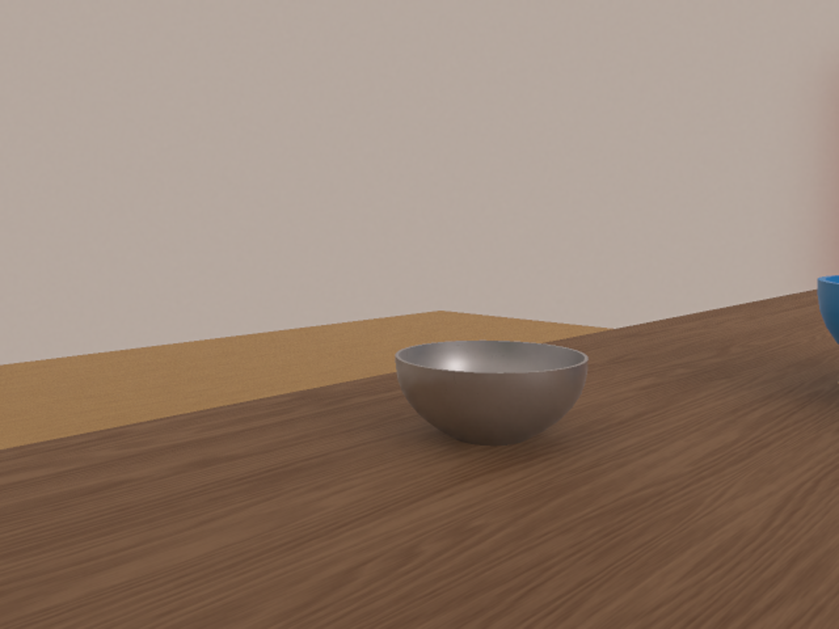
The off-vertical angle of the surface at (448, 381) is 4 deg.
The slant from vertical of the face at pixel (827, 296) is 6 deg.
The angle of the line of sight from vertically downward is 83 deg.
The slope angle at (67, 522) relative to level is 0 deg.
